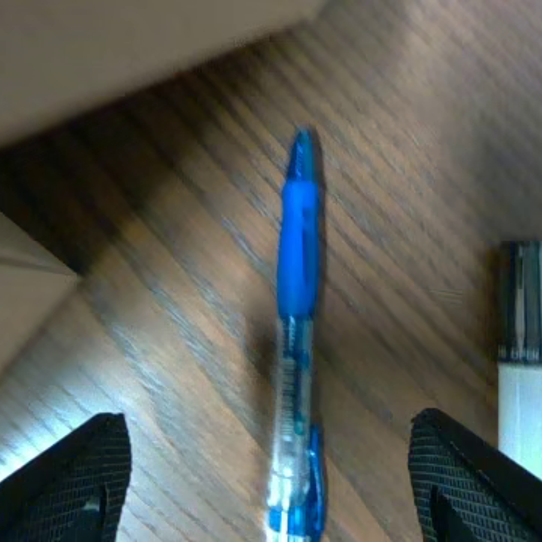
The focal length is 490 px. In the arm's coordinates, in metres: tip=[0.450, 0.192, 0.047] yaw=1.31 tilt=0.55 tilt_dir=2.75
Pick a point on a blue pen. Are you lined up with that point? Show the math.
Blue pen: pixel (297, 496)
Where the gripper would land: (250, 403)
Gap right in the picture ≈ 0.013 m
Gap up in the picture ≈ -0.025 m
Picture right, in the arm's axes = (cos(yaw), sin(yaw)) = (cos(1.31), sin(1.31)) = (0.258, 0.966)
Picture up, in the arm's axes = (-sin(yaw), cos(yaw)) = (-0.966, 0.258)
Move = gap right × picture right + gap up × picture up = 0.013 × (0.258, 0.966) + (-0.025) × (-0.966, 0.258) = (0.028, 0.006) m
Target = tip + move = (0.450, 0.192) + (0.028, 0.006) = (0.478, 0.198) m
Length of the move = √(0.028² + 0.006²) = 0.029 m
Lined up (within 0.02 m)? 0.029 ≥ 0.02, so no
